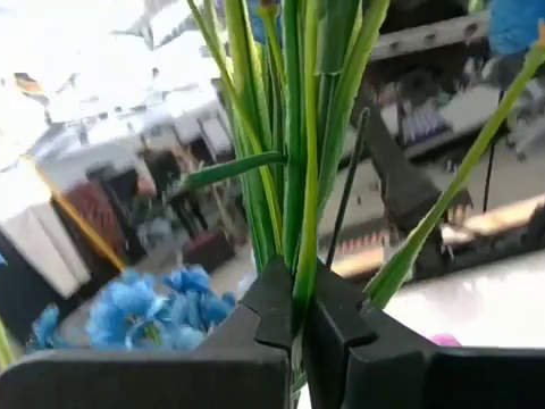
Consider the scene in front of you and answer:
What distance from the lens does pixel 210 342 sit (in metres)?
0.059

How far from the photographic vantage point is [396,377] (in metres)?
0.044

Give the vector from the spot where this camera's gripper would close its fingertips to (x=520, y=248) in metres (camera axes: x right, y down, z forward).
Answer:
(0.344, 0.042, 0.414)

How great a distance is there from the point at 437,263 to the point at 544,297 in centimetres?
14.9

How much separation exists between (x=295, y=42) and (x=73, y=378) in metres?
0.083

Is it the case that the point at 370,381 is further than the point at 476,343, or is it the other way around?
the point at 476,343

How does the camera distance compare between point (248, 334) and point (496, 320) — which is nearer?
point (248, 334)

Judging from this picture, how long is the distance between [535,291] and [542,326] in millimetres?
63

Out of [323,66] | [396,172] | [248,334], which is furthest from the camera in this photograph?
[396,172]

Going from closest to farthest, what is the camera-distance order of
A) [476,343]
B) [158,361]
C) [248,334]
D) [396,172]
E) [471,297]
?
[158,361]
[248,334]
[476,343]
[471,297]
[396,172]

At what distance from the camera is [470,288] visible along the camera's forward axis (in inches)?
20.44

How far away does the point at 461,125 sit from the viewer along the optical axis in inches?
40.81

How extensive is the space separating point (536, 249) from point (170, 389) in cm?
61.3

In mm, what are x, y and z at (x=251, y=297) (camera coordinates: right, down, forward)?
(-4, 19, 74)

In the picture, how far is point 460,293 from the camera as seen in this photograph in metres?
0.518

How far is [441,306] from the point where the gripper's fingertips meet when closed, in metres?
0.481

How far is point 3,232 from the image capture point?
3258 mm

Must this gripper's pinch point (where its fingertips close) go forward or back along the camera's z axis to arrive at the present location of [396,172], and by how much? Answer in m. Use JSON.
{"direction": "forward", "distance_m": 0.446}

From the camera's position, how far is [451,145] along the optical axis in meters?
1.038

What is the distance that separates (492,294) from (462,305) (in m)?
0.039

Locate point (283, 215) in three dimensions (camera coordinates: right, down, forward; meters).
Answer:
(0.003, 0.003, 0.102)

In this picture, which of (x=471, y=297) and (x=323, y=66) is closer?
(x=323, y=66)

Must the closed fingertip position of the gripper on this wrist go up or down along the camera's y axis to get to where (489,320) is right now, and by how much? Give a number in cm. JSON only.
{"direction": "down", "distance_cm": 12.1}

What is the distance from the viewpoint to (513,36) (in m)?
0.161

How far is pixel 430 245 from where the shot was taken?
0.571 metres

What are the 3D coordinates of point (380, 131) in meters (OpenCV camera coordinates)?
(0.170, -0.115, 0.583)

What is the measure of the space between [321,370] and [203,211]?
177.88 inches
